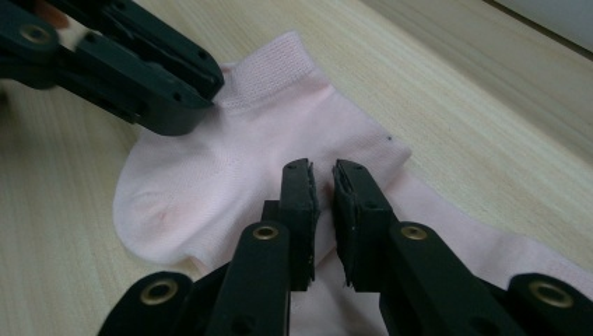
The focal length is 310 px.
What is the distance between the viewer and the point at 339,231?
0.086m

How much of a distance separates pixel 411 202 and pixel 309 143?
4.3 centimetres

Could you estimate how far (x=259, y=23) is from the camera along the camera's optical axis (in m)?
0.165

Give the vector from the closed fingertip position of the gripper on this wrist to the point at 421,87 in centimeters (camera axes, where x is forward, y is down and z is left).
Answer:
(2.1, -4.2, -4.6)

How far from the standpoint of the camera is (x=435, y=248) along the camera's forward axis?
0.062m

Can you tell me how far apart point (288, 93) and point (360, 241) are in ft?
0.195

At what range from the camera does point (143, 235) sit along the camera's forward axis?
0.098 metres

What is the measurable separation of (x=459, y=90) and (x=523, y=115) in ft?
0.086

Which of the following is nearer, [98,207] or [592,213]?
[592,213]

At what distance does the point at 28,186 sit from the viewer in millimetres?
137

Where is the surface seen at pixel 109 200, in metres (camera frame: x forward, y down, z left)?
(0.128, 0.014, 0.079)

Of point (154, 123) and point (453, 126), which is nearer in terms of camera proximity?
point (154, 123)

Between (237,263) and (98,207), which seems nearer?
(237,263)

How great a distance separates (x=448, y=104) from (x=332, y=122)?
0.193 ft

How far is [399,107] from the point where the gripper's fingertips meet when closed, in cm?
5.2

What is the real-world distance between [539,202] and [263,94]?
104 millimetres

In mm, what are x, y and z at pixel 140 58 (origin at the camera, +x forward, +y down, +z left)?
(100, -36, 52)

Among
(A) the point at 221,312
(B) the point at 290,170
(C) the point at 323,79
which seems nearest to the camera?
(A) the point at 221,312

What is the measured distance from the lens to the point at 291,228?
0.235 ft

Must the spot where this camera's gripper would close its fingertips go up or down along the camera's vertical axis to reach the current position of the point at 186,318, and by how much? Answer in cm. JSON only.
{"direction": "down", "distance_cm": 1.9}

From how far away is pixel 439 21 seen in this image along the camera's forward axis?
0.487ft

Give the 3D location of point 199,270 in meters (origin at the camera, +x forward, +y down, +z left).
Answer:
(0.093, 0.032, 0.030)

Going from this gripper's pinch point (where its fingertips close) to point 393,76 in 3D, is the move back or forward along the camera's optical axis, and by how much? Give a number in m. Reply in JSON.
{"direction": "forward", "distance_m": 0.025}

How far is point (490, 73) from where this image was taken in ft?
0.433

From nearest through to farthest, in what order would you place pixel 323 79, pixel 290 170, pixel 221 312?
pixel 221 312
pixel 290 170
pixel 323 79

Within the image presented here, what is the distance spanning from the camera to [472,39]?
0.141 metres
